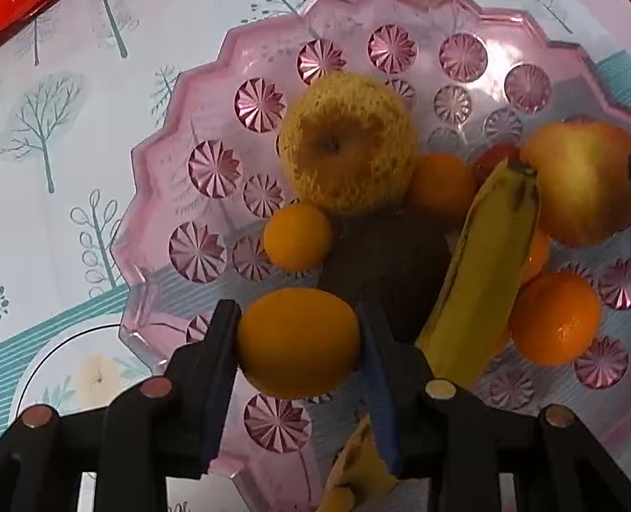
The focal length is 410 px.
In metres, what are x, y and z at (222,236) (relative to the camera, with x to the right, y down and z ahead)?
(-0.045, -0.009, 0.192)

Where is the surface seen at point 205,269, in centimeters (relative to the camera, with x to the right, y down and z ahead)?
(-5.0, 0.7, 18.1)

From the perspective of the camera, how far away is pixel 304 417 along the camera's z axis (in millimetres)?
168

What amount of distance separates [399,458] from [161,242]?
0.442 ft

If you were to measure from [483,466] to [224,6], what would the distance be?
0.345 m

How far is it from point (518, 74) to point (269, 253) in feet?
0.574

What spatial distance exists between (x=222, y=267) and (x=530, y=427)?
0.149 m

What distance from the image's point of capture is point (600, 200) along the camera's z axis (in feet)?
0.455

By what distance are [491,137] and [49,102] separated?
1.097 ft

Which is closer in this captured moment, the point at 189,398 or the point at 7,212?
the point at 189,398

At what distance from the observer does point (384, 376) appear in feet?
0.292

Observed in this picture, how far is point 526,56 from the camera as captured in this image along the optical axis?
0.630 ft

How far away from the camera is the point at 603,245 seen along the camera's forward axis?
0.593 feet

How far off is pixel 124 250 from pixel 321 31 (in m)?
0.154

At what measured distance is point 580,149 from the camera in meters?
0.140

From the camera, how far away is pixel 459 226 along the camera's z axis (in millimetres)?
199

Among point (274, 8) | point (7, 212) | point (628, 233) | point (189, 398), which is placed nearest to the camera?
point (189, 398)

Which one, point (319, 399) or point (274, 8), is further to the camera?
point (274, 8)

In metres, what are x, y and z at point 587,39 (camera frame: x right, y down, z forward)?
(0.248, -0.183, 0.263)

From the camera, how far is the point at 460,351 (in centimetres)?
13.9

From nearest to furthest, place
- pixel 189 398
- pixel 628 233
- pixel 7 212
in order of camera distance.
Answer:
pixel 189 398, pixel 628 233, pixel 7 212

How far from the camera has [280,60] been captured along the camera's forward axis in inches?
7.80

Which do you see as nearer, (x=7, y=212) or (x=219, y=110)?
(x=219, y=110)
